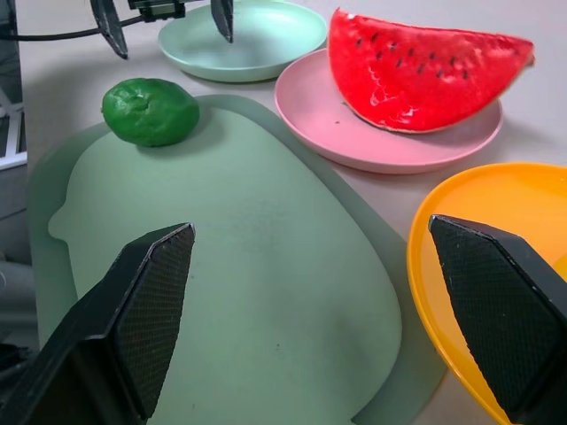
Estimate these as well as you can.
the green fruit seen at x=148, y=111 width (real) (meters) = 0.070
